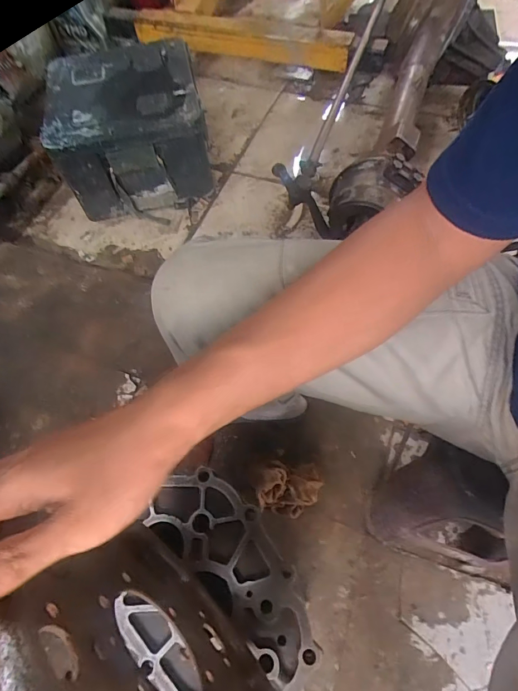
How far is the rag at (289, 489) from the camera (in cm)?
65.5
